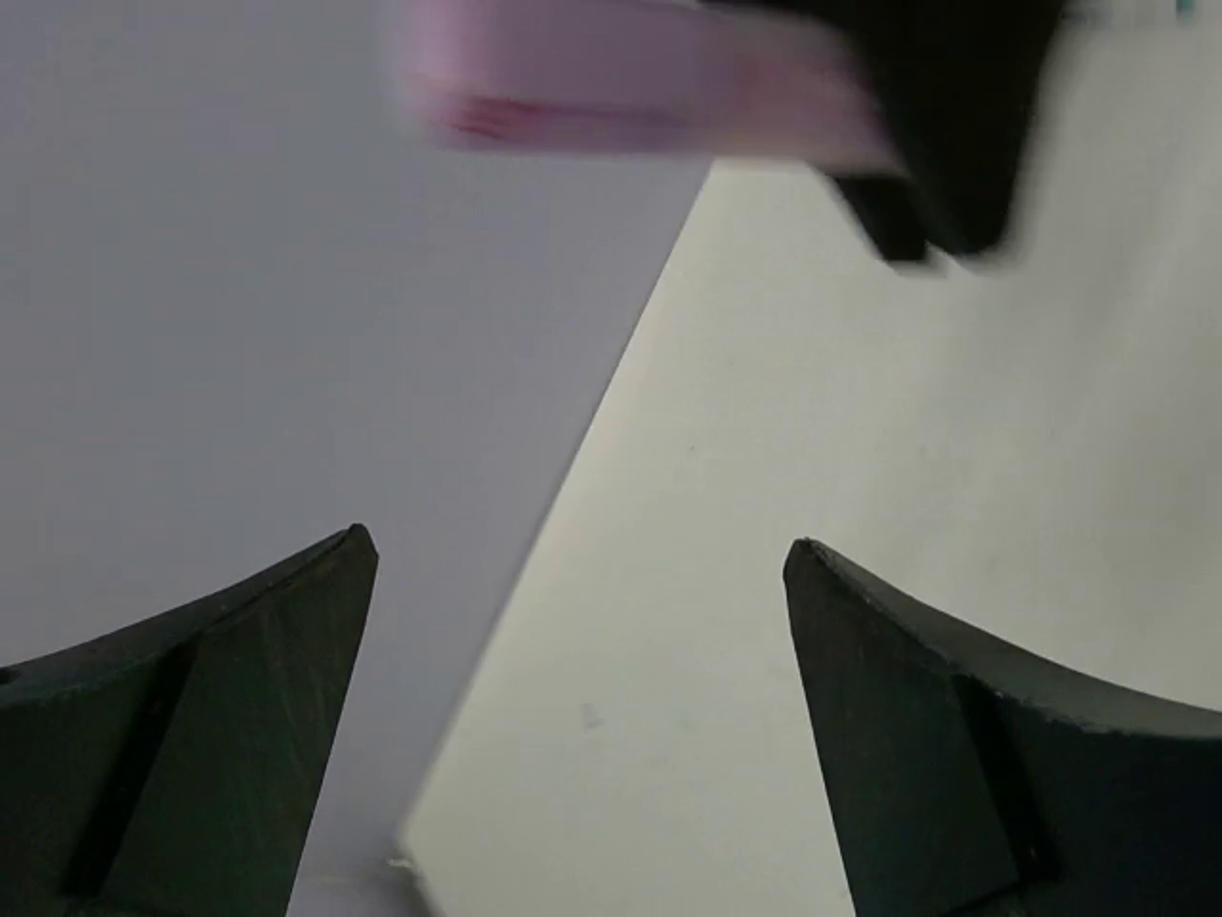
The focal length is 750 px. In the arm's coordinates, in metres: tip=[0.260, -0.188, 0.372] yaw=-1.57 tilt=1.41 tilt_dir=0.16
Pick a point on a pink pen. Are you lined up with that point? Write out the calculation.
Pink pen: at (499, 75)
Where the gripper would land if it went straight down: (1108, 728)
Gap right in the image ≈ 0.043 m (measured parallel to the ground, though from here the point appears left of the landing spot)
Gap up in the image ≈ 0.048 m
Image right, in the arm's axes = (cos(yaw), sin(yaw)) = (cos(-1.57), sin(-1.57)) = (0.001, -1.000)
Image up, in the arm's axes = (-sin(yaw), cos(yaw)) = (1.000, 0.001)
Move = gap right × image right + gap up × image up = 0.043 × (0.001, -1.000) + 0.048 × (1.000, 0.001) = (0.048, -0.043) m
New position = tip + move = (0.260, -0.188) + (0.048, -0.043) = (0.308, -0.231) m
Distance to move = √(0.048² + (-0.043)²) = 0.064 m
Lined up (within 0.02 m)? 0.064 ≥ 0.02, so no
